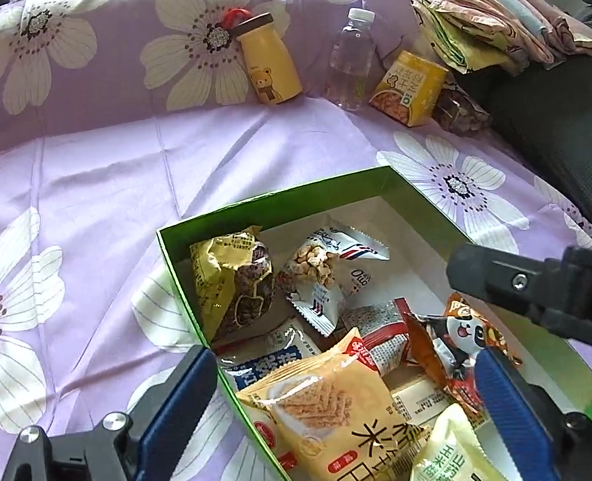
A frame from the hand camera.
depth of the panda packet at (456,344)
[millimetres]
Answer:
approximately 193 millimetres
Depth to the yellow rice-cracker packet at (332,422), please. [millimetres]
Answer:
approximately 160 millimetres
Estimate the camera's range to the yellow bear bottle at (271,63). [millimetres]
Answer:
approximately 466 millimetres
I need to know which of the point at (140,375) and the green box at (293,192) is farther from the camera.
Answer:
the green box at (293,192)
